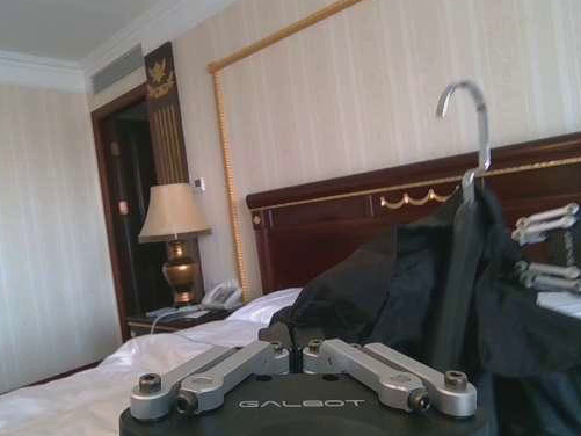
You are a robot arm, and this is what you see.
Relative to the camera, point (385, 172) sits at a depth of 6.6 ft.
From the lens, point (124, 351) is about 5.7 ft away.
Point (49, 283) has a depth from the camera of 11.1 ft.
